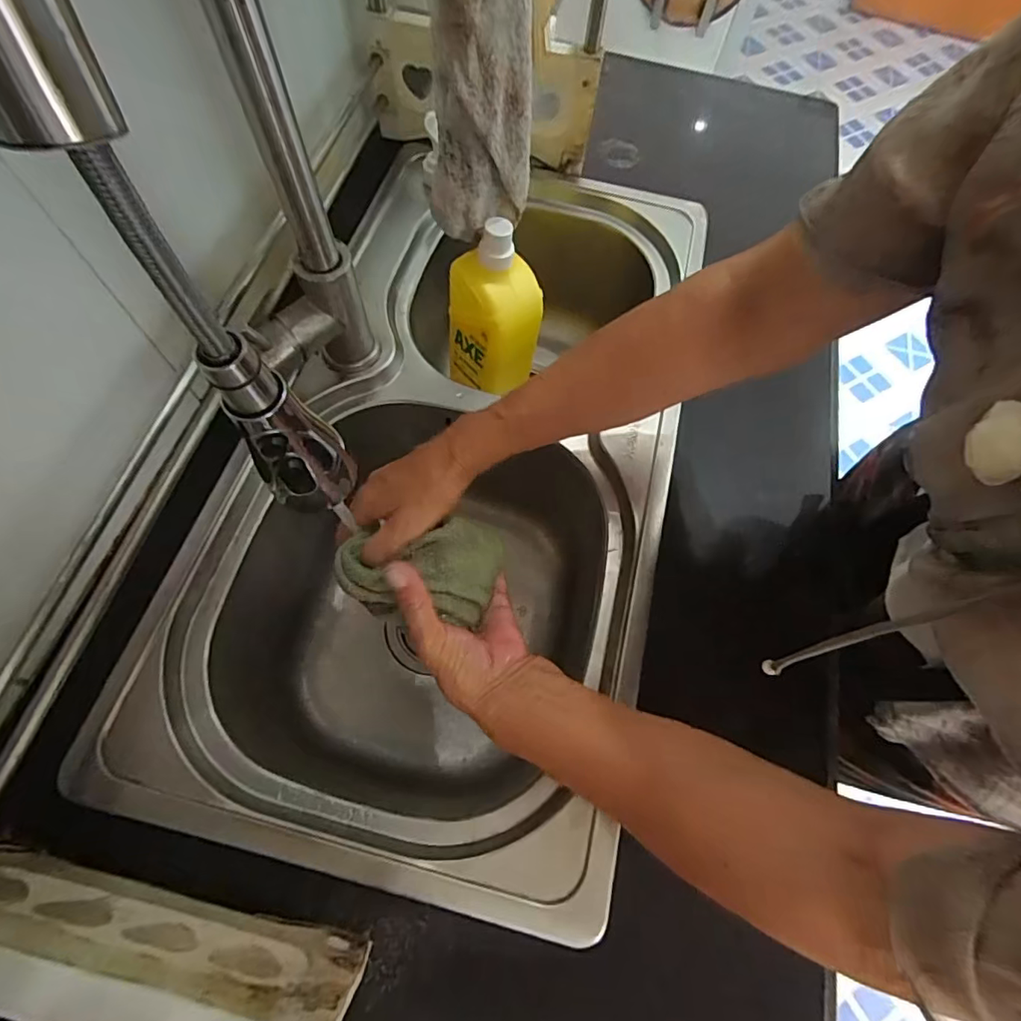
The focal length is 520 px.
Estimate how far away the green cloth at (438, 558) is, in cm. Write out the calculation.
Endpoints: (335, 551), (498, 579)
Physical size ≈ 12.0 cm
Size in the image = √((498 - 335)² + (579 - 551)²) = 165 px
Distance from the camera = focal length × physical size / size in the image = 520 × 12.0 / 165 = 37.8 cm
